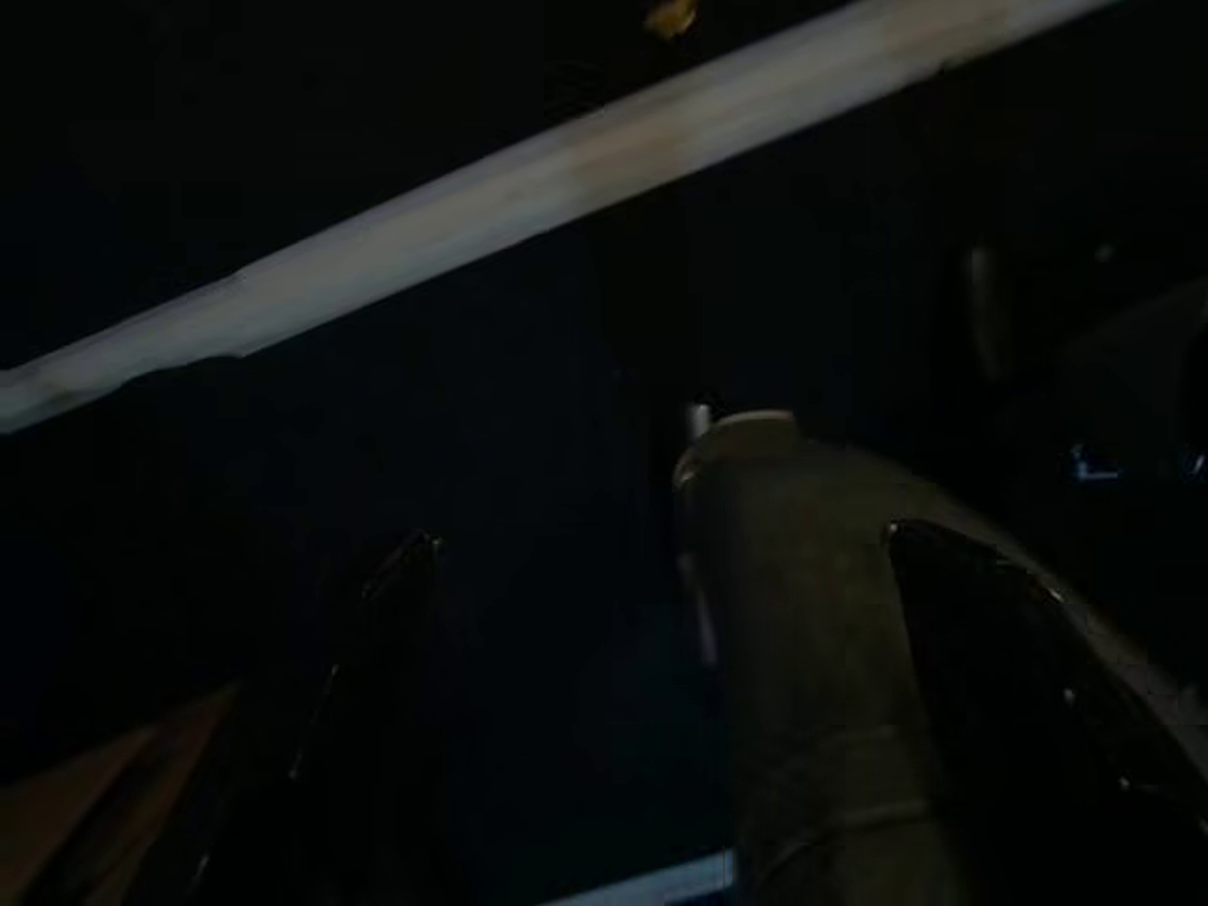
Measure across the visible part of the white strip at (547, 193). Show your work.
Real size ≈ 6.3 cm
Edges: (527, 142), (560, 225)
Apparent size = sqrt((560 - 527)^2 + (225 - 142)^2) = 89 px
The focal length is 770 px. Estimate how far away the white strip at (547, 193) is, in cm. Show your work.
Distance = focal length * real size / apparent size = 770 * 6.3 / 89 = 54.5 cm
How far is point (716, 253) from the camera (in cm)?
59.7
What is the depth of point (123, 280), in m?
0.566
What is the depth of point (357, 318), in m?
0.586
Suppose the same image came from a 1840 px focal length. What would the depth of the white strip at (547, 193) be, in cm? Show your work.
Distance = focal length * real size / apparent size = 1840 * 6.3 / 89 = 130.2 cm
